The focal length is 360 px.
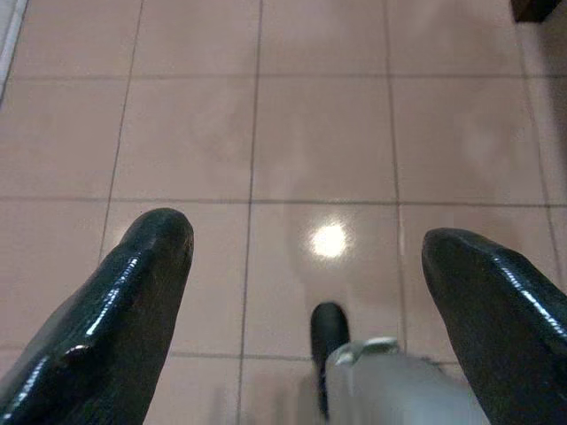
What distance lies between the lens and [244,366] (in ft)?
2.11

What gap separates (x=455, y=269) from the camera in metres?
0.09

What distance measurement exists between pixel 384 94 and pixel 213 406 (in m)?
0.70

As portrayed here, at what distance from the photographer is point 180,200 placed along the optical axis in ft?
2.42

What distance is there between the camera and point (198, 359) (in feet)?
2.14

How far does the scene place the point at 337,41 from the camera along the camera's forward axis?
32.36 inches

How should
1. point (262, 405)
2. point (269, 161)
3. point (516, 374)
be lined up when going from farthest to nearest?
point (269, 161)
point (262, 405)
point (516, 374)

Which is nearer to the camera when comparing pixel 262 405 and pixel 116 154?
pixel 262 405

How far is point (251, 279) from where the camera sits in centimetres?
68.6

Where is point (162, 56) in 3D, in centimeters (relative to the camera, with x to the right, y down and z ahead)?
(-28.5, -36.2, 83.8)

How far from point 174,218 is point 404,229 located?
25.37 inches

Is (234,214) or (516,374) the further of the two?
(234,214)

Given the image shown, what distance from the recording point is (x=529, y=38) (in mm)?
812

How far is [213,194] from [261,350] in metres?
0.31

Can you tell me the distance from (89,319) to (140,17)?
1002mm

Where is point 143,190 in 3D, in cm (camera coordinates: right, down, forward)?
(-29.3, -4.5, 74.8)

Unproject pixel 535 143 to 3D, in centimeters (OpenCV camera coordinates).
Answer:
(50.3, -13.8, 72.6)

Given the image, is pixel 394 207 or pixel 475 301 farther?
pixel 394 207

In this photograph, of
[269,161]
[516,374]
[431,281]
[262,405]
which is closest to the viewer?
[516,374]

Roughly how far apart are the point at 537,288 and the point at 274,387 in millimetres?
642

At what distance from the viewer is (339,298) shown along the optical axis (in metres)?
0.67

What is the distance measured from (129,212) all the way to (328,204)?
15.78 inches

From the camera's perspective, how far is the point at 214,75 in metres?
0.81
